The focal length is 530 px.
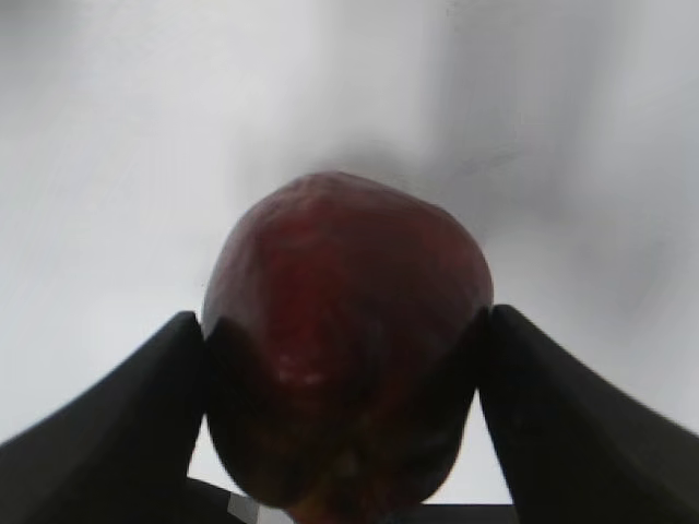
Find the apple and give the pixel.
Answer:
(344, 329)

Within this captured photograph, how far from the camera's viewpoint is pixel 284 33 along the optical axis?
0.149 m

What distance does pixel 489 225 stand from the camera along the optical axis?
181 mm

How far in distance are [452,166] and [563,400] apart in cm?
10.1

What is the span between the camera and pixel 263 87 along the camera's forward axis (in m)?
0.159

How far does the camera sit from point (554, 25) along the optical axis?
146 millimetres

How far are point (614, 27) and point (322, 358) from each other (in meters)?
0.122

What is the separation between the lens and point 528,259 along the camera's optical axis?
188 mm

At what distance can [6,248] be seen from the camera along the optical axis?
19.3cm

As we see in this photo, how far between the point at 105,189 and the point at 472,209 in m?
0.122

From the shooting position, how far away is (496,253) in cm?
18.6

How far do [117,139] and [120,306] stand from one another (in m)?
0.071

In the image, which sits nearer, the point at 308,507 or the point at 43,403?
the point at 308,507

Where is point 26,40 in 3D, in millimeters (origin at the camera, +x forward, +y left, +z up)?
(153, 92, 57)

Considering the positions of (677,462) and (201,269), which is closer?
(677,462)

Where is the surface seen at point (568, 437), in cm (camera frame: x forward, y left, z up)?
(7.9, -3.2, -2.9)

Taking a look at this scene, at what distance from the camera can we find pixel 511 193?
17.6 centimetres

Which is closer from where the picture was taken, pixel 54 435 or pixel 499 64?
pixel 54 435
